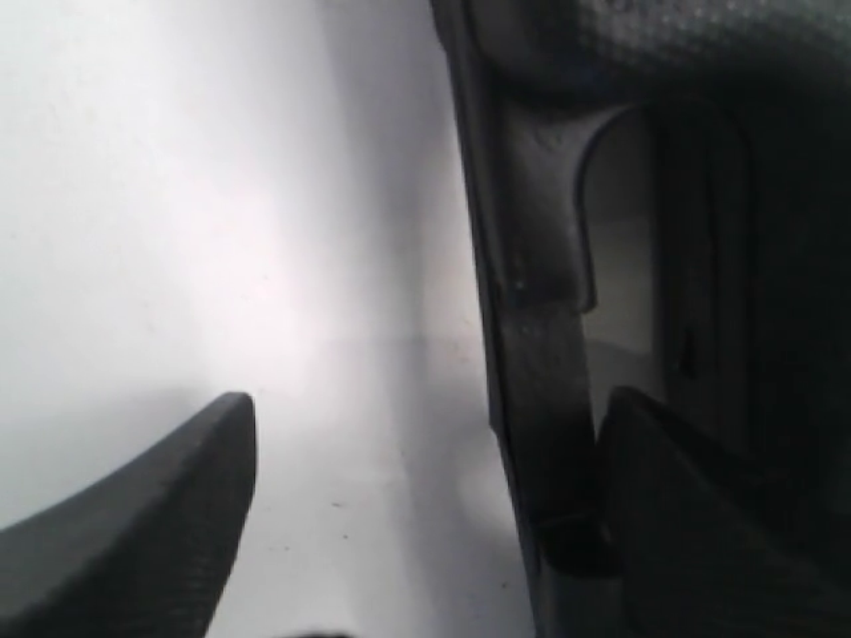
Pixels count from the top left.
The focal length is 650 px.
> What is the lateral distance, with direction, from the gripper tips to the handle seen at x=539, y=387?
right by 1.7 cm
